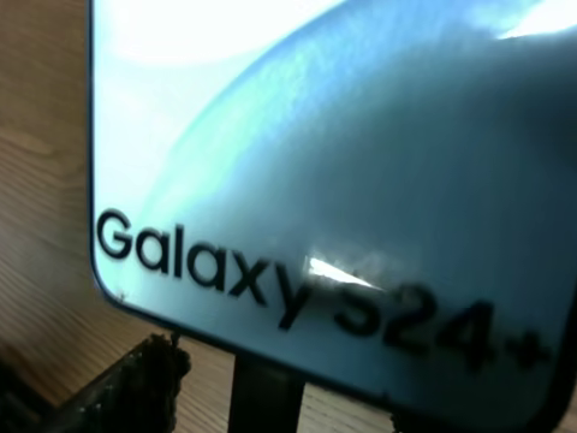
hand-cam up/down offset from the gripper axis to the phone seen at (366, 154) = up: 6 centimetres
fingertip-to-phone lateral offset = right: 1 centimetre
